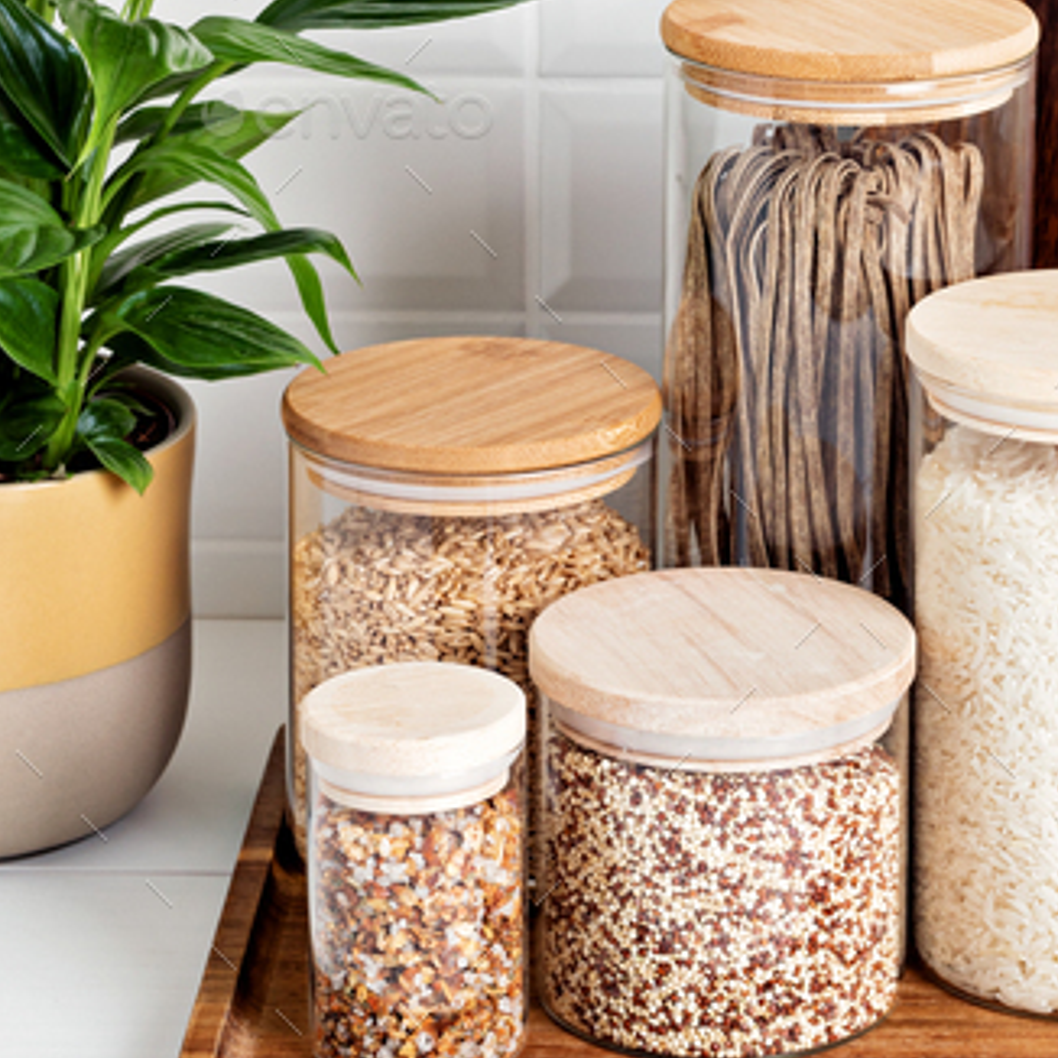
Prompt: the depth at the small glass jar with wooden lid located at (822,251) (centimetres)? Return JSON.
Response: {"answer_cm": 107.9}

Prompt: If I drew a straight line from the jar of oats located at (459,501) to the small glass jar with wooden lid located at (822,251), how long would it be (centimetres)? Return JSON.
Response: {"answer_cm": 12.1}

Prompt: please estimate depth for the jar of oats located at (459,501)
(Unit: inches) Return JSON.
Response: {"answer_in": 41.5}

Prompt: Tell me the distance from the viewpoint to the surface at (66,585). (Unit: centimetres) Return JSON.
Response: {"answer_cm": 110.2}

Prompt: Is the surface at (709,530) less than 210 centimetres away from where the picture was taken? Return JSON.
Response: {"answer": true}

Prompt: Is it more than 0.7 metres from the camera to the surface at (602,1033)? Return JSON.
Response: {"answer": true}

